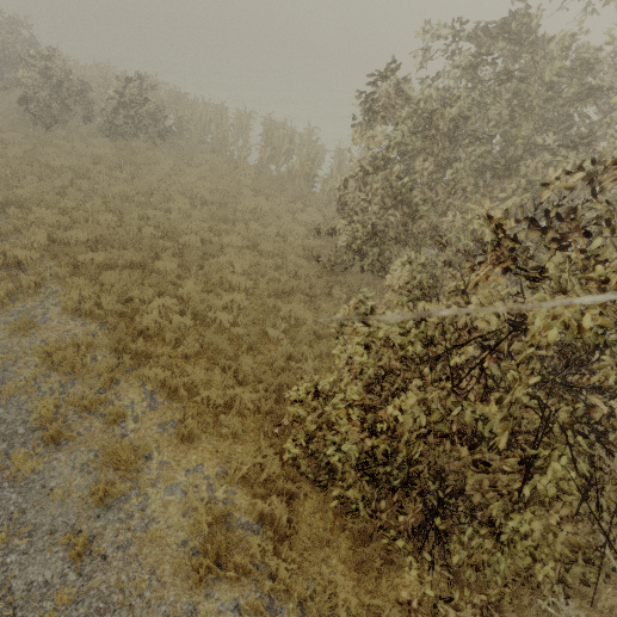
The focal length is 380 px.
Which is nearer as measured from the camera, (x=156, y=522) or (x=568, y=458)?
(x=568, y=458)

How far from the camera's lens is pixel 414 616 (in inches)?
156

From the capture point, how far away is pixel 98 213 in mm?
12009

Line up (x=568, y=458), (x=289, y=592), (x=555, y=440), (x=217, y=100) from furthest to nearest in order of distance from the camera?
(x=217, y=100) → (x=289, y=592) → (x=555, y=440) → (x=568, y=458)

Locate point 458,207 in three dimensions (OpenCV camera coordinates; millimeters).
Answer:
(3277, -2210, 8487)

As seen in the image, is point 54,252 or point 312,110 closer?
point 54,252

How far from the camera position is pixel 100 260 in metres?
9.33

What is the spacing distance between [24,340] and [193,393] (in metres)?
3.55

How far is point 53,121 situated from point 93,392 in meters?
16.5

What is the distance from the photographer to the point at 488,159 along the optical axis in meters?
8.02

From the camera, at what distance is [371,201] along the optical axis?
349 inches

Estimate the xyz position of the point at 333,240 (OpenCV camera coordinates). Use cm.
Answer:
(77, -213, 1210)

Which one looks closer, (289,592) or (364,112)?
(289,592)

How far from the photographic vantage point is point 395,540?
428 cm

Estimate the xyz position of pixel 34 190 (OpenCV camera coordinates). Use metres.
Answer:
(-8.63, -3.70, 11.91)

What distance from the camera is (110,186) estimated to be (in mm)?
12960

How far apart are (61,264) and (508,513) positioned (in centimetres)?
1032

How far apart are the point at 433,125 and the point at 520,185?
2.14m

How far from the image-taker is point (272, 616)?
4.58 metres

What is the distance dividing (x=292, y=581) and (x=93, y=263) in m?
8.28

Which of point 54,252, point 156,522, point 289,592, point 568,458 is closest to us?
point 568,458

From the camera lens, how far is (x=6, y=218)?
1069 centimetres
